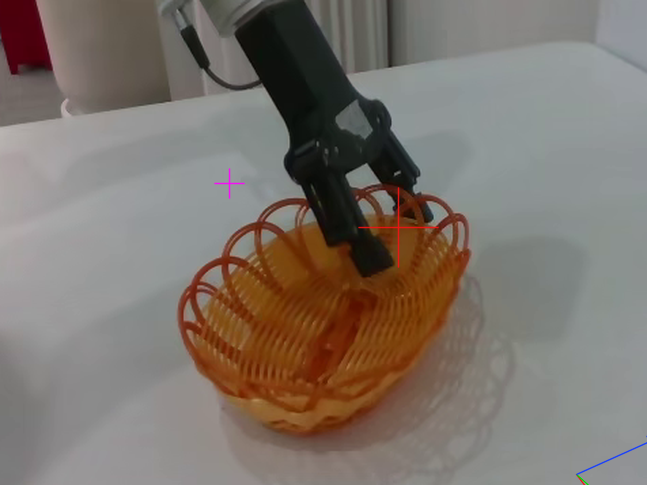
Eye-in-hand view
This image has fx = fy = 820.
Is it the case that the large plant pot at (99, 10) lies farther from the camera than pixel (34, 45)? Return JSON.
{"estimate": false}
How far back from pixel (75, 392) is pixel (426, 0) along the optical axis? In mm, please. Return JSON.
{"estimate_mm": 862}
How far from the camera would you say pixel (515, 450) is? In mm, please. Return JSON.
{"estimate_mm": 333}
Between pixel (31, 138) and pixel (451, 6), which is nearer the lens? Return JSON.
{"estimate": "pixel (31, 138)"}
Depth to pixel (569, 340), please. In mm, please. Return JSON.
{"estimate_mm": 391}
